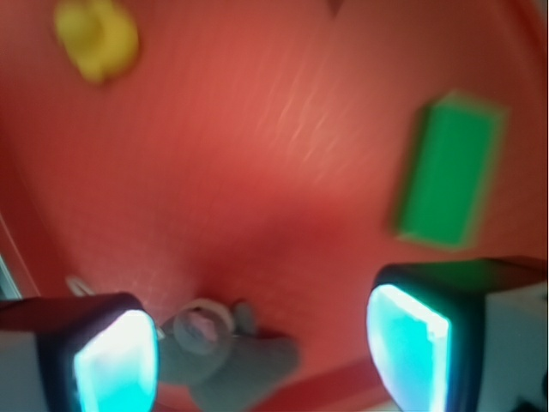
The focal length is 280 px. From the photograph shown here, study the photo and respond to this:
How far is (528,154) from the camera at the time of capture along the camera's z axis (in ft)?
0.419

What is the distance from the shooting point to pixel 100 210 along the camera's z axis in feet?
0.456

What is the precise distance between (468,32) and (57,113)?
0.668ft

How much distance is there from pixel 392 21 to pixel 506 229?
0.116 m

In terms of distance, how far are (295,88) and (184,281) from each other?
0.354ft

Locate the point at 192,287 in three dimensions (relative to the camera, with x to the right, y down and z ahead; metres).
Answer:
(-0.035, 0.039, 0.143)

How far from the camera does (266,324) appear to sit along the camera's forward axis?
14.5cm

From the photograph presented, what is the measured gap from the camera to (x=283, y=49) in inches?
4.97

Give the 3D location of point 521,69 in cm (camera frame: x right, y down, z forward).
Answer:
(12.9, -6.9, 12.2)

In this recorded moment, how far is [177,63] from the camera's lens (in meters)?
0.128

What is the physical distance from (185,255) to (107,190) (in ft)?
0.164

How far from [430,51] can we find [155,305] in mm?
183

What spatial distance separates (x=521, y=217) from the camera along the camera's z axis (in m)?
0.132

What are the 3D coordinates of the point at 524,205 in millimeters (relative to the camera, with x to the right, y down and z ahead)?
(134, -2, 131)

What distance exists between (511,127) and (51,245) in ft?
0.773

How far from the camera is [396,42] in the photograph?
4.89 inches

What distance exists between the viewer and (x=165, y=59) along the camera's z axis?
0.420 ft

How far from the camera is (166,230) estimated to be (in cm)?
14.0
